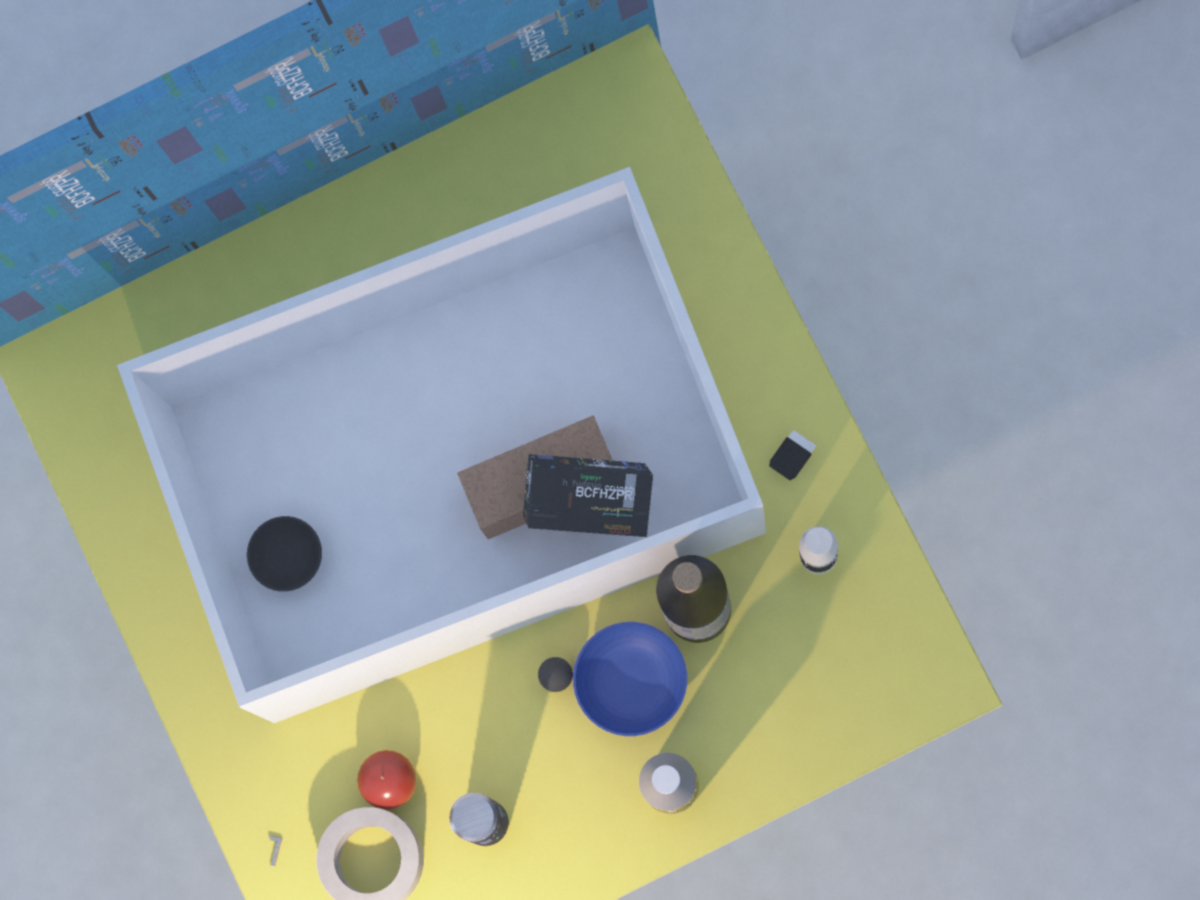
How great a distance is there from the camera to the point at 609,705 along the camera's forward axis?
3.54 meters

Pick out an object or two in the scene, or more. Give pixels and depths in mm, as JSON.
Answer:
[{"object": "bottle", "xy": [694, 598], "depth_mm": 3320}]

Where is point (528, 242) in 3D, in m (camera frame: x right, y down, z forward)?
(-0.080, -0.233, 3.520)

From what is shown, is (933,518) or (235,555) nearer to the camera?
(235,555)

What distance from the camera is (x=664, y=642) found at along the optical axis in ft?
11.58

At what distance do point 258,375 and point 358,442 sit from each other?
142 mm

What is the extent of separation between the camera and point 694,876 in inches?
169.38

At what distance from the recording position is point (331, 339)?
11.846ft

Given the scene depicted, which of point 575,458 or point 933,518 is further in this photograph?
point 933,518

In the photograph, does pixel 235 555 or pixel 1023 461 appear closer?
pixel 235 555

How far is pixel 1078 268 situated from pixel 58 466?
1536 mm

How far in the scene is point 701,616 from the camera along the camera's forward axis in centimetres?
335.4

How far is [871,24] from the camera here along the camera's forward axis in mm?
4483

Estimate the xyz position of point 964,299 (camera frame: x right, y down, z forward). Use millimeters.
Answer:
(513, -212, 4409)

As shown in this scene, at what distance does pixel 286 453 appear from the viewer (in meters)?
3.62

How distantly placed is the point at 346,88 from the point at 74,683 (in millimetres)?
1331

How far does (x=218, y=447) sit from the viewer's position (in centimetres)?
362.2

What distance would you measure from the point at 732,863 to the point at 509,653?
86.1cm
